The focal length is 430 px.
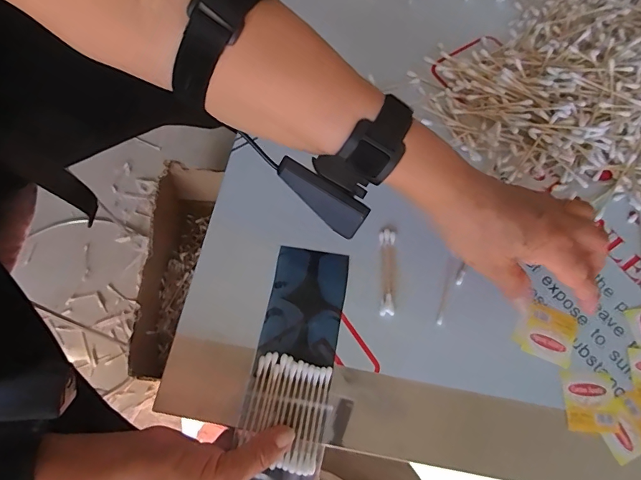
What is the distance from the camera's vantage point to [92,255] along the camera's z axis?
2.668 ft

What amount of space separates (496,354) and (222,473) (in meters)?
0.22

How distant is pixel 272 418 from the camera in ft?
1.02

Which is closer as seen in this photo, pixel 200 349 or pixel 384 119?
pixel 384 119

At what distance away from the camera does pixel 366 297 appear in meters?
0.36

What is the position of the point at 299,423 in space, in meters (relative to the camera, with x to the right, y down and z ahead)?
(-0.015, 0.133, 0.313)

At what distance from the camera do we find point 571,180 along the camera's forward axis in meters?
0.40

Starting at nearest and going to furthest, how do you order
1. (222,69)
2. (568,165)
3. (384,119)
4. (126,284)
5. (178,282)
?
1. (222,69)
2. (384,119)
3. (568,165)
4. (178,282)
5. (126,284)

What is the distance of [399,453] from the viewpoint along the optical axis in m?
0.31

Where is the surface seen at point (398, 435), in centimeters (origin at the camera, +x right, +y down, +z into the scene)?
(5.7, 14.3, 31.4)

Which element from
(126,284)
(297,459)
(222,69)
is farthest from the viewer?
(126,284)

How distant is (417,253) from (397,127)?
0.13 meters

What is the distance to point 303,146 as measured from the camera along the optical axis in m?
0.28

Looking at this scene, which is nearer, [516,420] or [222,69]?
[222,69]

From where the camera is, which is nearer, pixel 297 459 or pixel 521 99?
pixel 297 459

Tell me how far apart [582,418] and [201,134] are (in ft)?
2.75

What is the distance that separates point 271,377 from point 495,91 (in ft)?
1.10

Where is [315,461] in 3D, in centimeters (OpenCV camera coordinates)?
(-0.4, 15.7, 30.5)

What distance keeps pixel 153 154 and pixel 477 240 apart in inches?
31.03

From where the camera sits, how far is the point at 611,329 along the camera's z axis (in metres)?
0.35

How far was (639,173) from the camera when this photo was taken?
15.58 inches

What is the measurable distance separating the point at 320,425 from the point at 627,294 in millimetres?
280

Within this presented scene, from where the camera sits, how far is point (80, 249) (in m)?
0.81
